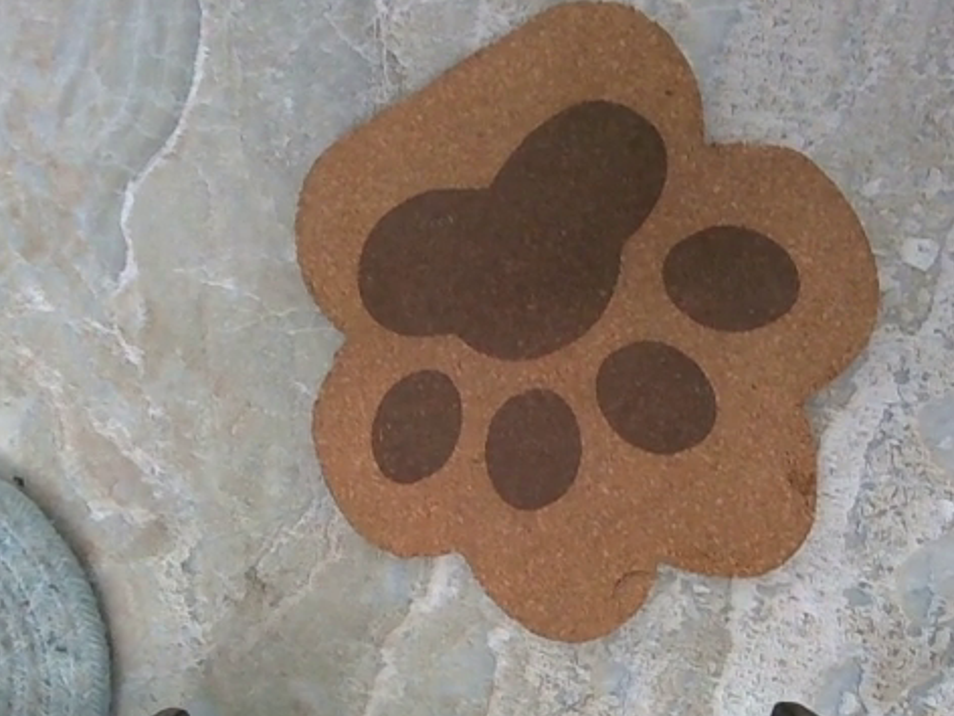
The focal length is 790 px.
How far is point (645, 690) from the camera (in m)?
0.165
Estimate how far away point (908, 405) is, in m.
0.148
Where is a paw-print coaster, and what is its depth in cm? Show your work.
Pixel: (589, 318)
Endpoints: (331, 487), (833, 185)
Size in the image = √((833 − 331)² + (487 − 185)²) = 586 px
True size ≈ 11.8 cm
Distance = focal length × true size / size in the image = 790 × 11.8 / 586 = 15.9 cm
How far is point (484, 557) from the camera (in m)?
0.168
